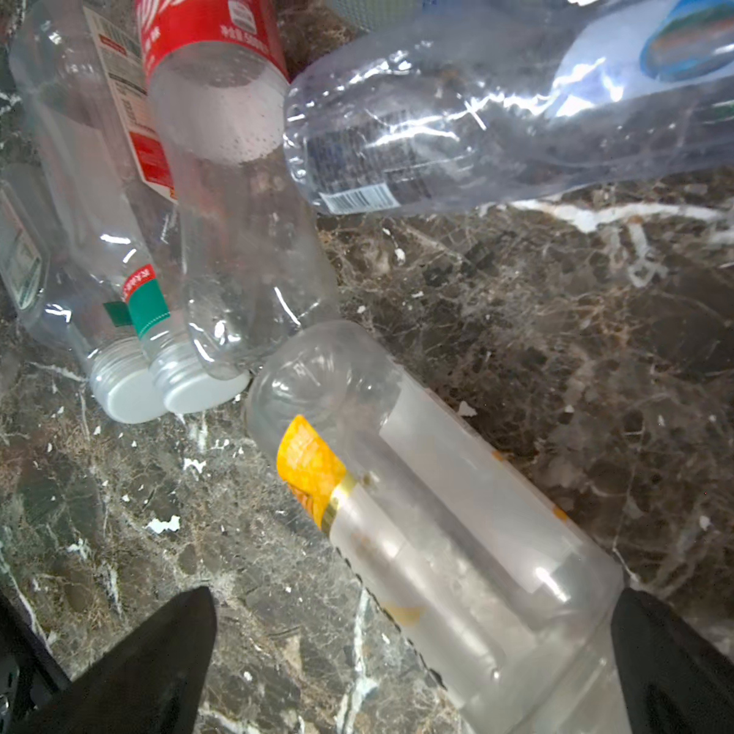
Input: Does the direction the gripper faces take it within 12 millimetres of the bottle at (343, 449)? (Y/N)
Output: N.
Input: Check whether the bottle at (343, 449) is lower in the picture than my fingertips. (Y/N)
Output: N.
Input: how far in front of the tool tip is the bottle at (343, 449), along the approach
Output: About 0.039 metres.
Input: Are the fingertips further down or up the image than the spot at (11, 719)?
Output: Up.
